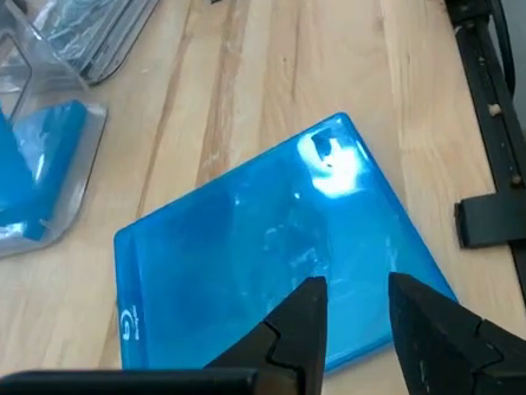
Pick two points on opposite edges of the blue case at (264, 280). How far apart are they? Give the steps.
Actual size ≈ 16.6 cm
Edge pixels: (121, 358), (401, 207)
Apparent size = √((401 - 121)² + (358 - 207)²) = 318 px
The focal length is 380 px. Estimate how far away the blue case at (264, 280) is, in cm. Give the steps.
Distance from the camera = focal length × actual size / apparent size = 380 × 16.6 / 318 = 19.8 cm
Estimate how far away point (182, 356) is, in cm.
19.3
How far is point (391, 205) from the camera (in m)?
0.20
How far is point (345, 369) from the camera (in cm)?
18.3
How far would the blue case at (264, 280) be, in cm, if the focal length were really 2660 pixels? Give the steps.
Distance from the camera = focal length × actual size / apparent size = 2660 × 16.6 / 318 = 138.9 cm
